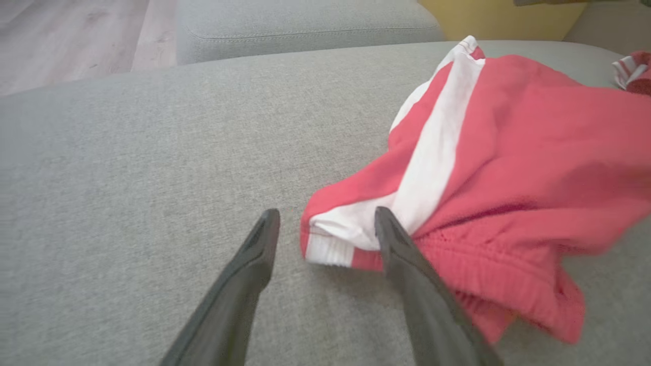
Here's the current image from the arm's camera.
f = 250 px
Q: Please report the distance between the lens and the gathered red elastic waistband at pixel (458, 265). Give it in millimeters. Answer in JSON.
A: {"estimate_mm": 96}
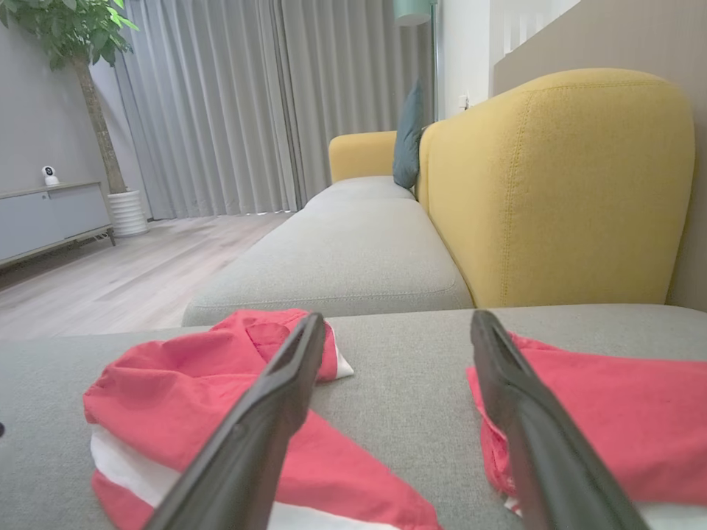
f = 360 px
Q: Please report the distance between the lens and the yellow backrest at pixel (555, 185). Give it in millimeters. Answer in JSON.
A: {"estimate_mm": 509}
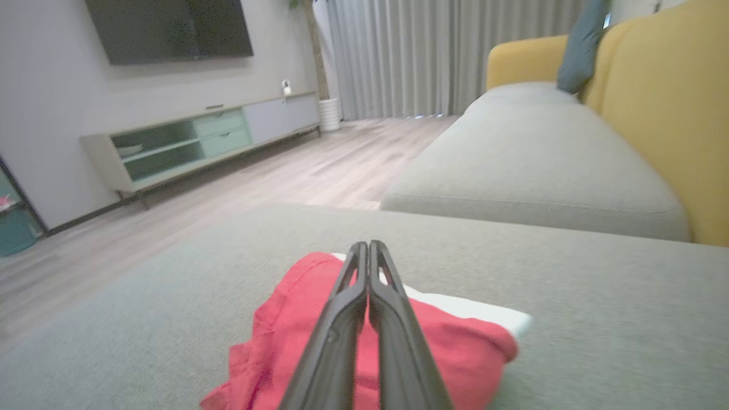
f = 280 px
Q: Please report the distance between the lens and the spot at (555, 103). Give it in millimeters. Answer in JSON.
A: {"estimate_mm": 1227}
